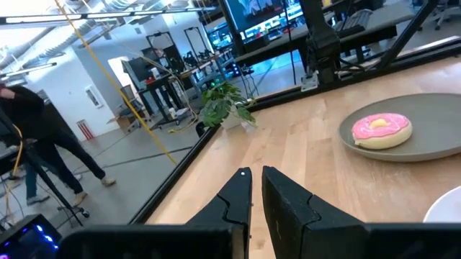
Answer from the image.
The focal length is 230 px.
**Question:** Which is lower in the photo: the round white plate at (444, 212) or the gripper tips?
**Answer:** the round white plate at (444, 212)

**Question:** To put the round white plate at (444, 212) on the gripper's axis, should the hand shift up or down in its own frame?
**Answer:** down

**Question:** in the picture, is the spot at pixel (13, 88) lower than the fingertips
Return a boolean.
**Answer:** false

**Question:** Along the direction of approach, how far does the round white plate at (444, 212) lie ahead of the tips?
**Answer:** 9.4 centimeters

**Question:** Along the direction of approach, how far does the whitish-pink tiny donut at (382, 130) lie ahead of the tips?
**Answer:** 25.1 centimeters

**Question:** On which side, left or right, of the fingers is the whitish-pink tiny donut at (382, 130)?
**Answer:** right

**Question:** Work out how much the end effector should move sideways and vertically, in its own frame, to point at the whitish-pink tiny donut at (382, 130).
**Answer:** 22.7 centimeters right / 6.8 centimeters down

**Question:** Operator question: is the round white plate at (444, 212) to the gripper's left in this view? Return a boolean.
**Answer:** false

